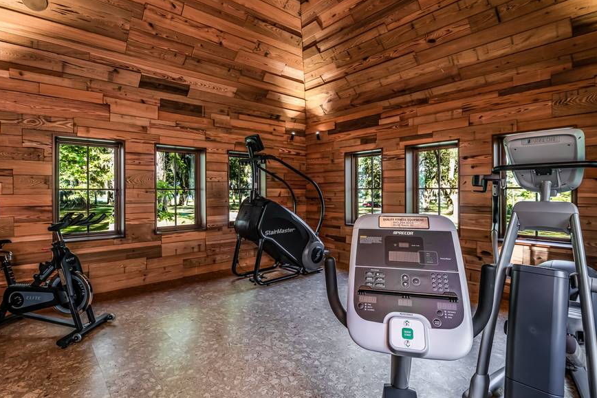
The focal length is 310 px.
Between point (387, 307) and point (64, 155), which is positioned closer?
point (387, 307)

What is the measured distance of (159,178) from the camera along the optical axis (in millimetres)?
4366

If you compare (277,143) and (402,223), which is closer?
(402,223)

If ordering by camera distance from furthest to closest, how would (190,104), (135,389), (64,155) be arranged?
(190,104) > (64,155) > (135,389)

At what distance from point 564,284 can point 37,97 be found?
4.65 metres

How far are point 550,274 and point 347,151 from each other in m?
3.79

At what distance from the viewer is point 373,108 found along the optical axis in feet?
15.2

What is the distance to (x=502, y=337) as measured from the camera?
2.82 metres

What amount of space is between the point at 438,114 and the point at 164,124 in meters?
3.60

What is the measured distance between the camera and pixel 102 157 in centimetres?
388

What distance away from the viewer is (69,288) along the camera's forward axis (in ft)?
8.93

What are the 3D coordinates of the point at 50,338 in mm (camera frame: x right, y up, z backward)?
(-2143, -1203, -2710)

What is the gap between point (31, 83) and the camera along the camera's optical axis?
3.24m

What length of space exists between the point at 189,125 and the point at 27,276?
2.55m

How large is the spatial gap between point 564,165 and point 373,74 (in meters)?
2.85

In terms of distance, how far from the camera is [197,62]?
3.94m

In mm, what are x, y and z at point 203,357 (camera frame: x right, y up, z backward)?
(-732, -1224, -2443)

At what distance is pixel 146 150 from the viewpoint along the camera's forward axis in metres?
4.06

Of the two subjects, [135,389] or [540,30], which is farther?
[540,30]

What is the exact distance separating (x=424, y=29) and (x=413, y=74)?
62 cm

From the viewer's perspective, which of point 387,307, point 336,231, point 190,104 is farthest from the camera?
point 336,231

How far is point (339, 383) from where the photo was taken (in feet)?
7.03

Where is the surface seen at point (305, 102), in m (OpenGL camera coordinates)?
(0.12, 1.67, -5.37)
